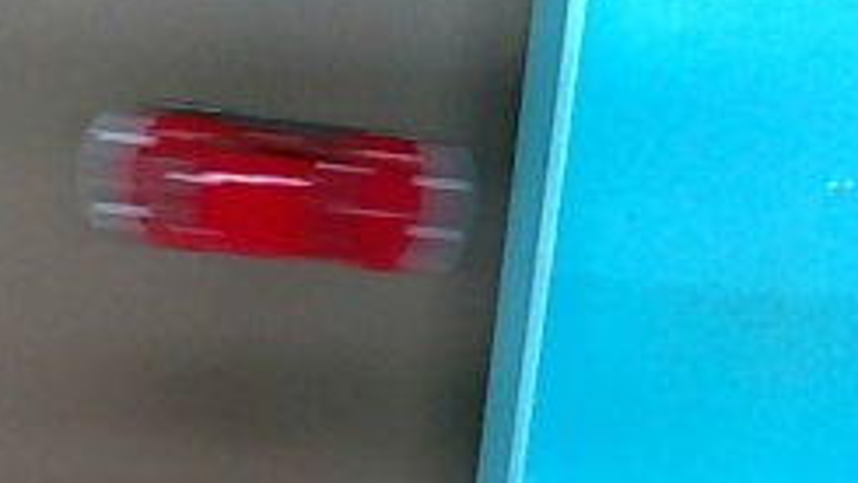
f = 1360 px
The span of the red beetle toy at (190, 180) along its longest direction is 13.3 cm.
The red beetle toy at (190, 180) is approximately 4.5 cm in width.
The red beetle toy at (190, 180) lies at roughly 43.1 cm from the camera.
